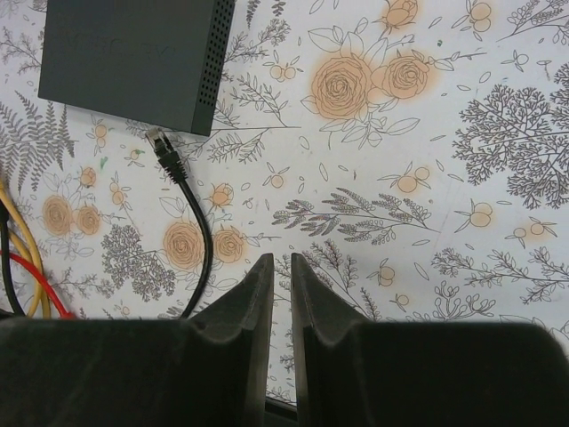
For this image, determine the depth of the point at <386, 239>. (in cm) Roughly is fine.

23 cm.

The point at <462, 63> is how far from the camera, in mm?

205 mm.

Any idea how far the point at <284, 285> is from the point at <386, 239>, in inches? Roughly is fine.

3 in.

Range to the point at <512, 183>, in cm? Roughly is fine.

20 cm.

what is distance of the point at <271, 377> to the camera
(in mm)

268 mm.

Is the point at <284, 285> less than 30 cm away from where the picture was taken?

Yes.

